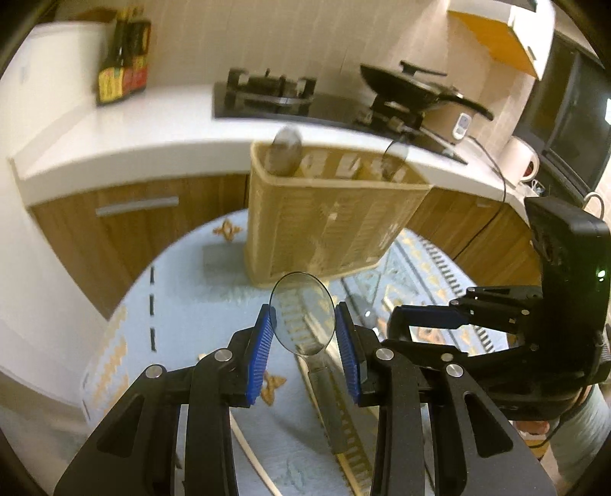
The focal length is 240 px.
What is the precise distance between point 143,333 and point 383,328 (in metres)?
0.268

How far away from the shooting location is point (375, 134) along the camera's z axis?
1.350 ft

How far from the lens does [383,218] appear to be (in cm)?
22.8

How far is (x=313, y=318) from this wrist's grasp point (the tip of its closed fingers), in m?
0.005

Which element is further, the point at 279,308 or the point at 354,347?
the point at 279,308

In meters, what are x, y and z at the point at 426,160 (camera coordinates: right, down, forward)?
(0.252, -0.193, 0.416)

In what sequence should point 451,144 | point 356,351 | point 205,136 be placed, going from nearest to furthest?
point 356,351, point 205,136, point 451,144

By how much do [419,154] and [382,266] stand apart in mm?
282

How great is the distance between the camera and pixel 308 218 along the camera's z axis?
0.193 metres

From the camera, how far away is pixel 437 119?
758mm

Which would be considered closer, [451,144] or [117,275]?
[117,275]

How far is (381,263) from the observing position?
12.89 inches

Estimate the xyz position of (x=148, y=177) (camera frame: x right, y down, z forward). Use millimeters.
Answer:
(-202, -97, 243)

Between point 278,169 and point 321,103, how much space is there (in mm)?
438

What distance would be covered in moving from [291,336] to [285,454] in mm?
136

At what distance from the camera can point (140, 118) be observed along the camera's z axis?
0.906ft

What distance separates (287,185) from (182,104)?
0.381 metres

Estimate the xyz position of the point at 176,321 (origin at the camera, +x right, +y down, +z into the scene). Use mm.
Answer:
(-132, 71, 210)

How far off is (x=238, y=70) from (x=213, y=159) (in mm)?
347

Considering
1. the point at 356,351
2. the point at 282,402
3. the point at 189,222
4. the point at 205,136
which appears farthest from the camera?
the point at 189,222

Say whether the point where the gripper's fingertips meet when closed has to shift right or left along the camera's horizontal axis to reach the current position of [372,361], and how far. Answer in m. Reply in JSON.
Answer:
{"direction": "right", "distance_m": 0.024}

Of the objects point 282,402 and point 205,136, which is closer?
point 282,402

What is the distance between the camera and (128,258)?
338 mm

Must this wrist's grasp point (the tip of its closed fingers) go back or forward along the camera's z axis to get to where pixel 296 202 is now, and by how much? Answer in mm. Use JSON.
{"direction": "forward", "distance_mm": 44}

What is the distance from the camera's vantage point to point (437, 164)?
423mm

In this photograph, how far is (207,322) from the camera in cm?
21.9

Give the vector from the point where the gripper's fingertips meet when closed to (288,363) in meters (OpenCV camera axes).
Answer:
(-0.016, 0.073, 0.082)
